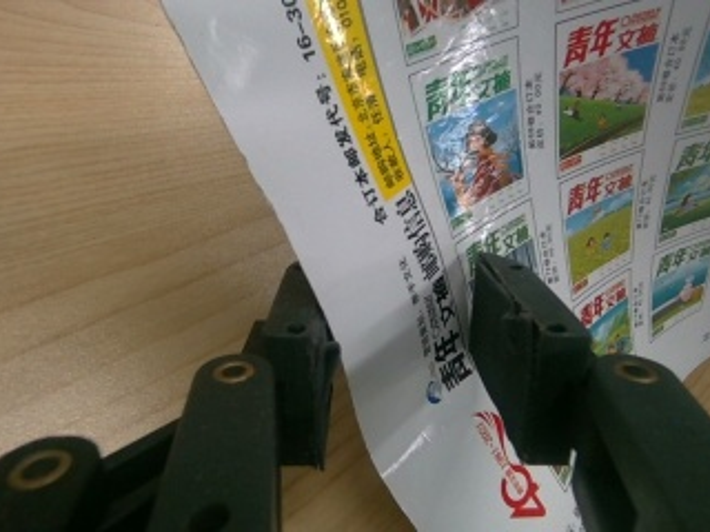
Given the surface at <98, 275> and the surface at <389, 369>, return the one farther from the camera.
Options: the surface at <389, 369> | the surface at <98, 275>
the surface at <98, 275>
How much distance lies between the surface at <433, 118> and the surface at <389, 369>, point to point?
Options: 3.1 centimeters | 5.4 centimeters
5.4 centimeters
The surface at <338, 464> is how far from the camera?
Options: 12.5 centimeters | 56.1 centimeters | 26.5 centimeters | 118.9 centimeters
12.5 centimeters
